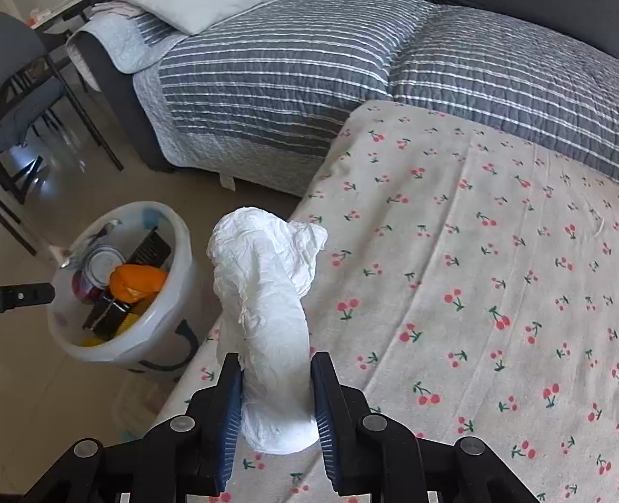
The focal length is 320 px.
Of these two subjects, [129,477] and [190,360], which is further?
[190,360]

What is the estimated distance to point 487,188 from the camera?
0.259m

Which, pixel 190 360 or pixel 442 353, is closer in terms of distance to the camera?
pixel 442 353

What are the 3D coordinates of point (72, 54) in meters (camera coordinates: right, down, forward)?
(-0.607, -0.554, 0.577)

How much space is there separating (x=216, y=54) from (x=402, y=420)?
22.30 inches

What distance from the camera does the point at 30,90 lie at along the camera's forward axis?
4.300 ft

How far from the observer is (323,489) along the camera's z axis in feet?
0.479

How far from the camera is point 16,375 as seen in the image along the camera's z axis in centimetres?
54.9

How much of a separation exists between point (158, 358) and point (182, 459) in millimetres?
265

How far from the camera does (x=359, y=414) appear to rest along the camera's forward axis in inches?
3.09

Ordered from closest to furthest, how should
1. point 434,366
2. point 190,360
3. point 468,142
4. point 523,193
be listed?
point 434,366 < point 523,193 < point 468,142 < point 190,360

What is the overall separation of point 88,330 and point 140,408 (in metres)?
0.150

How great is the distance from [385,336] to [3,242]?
1.532m

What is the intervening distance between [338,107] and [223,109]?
0.742 feet

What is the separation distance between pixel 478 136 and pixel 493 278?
175 millimetres

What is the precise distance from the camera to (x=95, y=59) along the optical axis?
57.1cm

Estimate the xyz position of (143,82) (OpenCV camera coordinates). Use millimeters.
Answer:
(-337, -366, 555)

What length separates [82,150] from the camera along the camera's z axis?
3.959ft

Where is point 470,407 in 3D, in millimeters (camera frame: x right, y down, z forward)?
(100, 90, 162)

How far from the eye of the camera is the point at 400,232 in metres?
0.245

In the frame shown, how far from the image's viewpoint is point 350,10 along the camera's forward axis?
0.492 metres

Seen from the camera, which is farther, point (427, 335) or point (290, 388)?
point (427, 335)

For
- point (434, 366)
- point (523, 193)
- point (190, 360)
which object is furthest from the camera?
point (190, 360)
